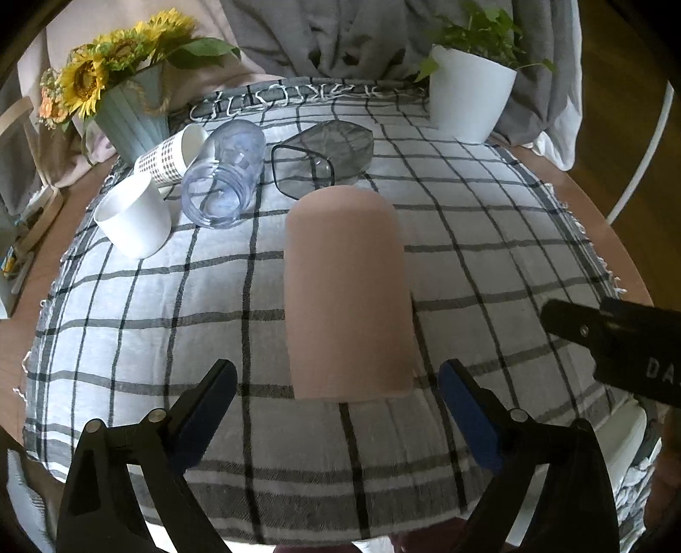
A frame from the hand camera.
Prompt: Quick check: how far is the surface at x=530, y=388 from the pink cup seen at x=345, y=294?
Response: I get 15.2 centimetres.

Prompt: dist the upright white cup seen at x=132, y=221 to the white plant pot seen at x=468, y=100?
Response: About 43.5 centimetres, straight-line.

Prompt: Which one is closer to the lens, the dotted paper cup seen at x=170, y=155 or the surface at x=270, y=335, in this image?
Response: The surface at x=270, y=335 is nearer the lens.

